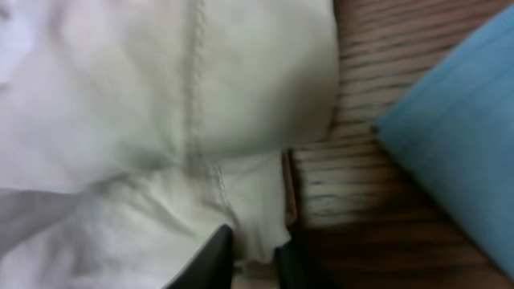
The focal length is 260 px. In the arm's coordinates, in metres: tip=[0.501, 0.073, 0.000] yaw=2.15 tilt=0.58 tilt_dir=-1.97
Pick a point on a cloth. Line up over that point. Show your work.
Cloth: pixel (446, 135)
Spot straight below the gripper: (256, 237)
Error right in the picture ≈ 0.061 m
Error up in the picture ≈ 0.037 m
Picture right, in the arm's axes = (cos(yaw), sin(yaw)) = (cos(2.15), sin(2.15)) = (-0.547, 0.837)
Picture up, in the arm's axes = (-sin(yaw), cos(yaw)) = (-0.837, -0.547)
Move = error right · picture right + error up · picture up = 0.061 · (-0.547, 0.837) + 0.037 · (-0.837, -0.547) = (-0.064, 0.031) m
Target = tip + move = (0.501, 0.073) + (-0.064, 0.031) = (0.437, 0.104) m
Distance to move = √((-0.064)² + 0.031²) = 0.071 m
Lined up already (within 0.02 m)? 0.071 ≥ 0.02, so no
